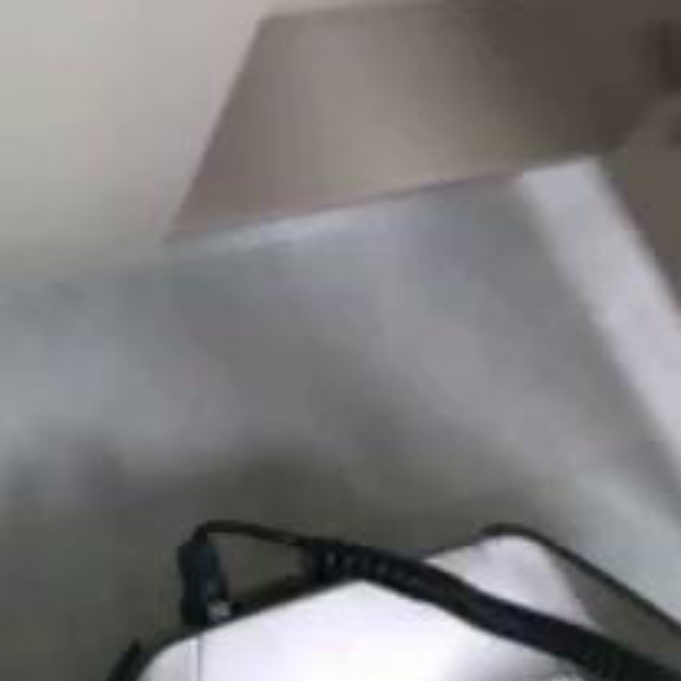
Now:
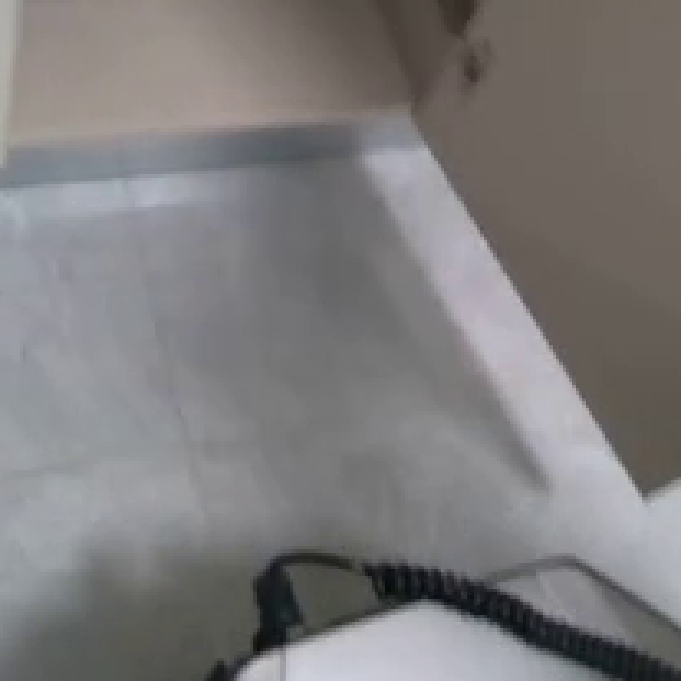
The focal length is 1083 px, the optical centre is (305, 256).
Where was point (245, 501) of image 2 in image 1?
hidden
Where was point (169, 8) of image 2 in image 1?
[327, 48]
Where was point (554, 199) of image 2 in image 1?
out of view
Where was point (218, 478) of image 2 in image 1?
hidden
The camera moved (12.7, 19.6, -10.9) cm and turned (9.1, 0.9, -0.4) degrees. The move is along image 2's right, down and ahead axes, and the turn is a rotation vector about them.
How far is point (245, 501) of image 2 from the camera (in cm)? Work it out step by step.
In image 1: hidden, so can't triangulate
Depth by eye ≈ 90.5 cm
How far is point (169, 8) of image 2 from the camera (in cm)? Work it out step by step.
In image 1: (327, 48)
Lens distortion: small
Corrected for the turn = (327, 48) rotated by (-9.1, -0.9, 0.4) degrees = (311, 223)
Disparity in y = 223 - 8 = 215 px
Pixels from centre = 223 - 256 = -33 px
Depth = (focal length × move down - pixels from centre × move ahead) / disparity = (1083 × 19.6 - (-33) × (-10.9)) / 215 = (21226.8 - 359.7) / 215 = 20867.1 / 215 = 97.1 cm
